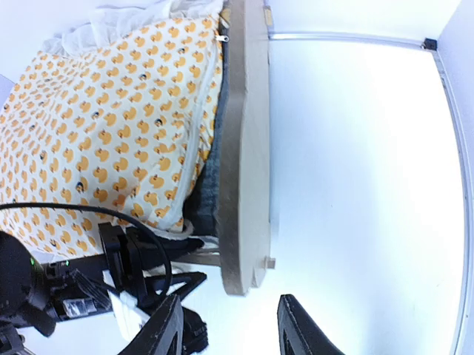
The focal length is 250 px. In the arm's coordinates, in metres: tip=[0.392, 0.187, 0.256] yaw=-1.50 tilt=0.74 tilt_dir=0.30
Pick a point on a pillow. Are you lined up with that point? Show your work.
Pillow: pixel (107, 127)
Where the gripper would land if lowered straight down: (238, 298)
Gap right in the image: about -0.157 m
Gap up in the image: about 0.146 m
Image right, in the arm's axes = (cos(yaw), sin(yaw)) = (cos(-1.50), sin(-1.50)) = (0.071, -0.997)
Image up, in the arm's axes = (-sin(yaw), cos(yaw)) = (0.997, 0.071)
Move = gap right * image right + gap up * image up = -0.157 * (0.071, -0.997) + 0.146 * (0.997, 0.071) = (0.134, 0.167) m
Goal = tip + move = (0.392, 0.187) + (0.134, 0.167) = (0.526, 0.354) m
Distance to move = sqrt(0.134^2 + 0.167^2) = 0.214 m
Lined up (within 0.02 m)? 0.214 >= 0.02, so no
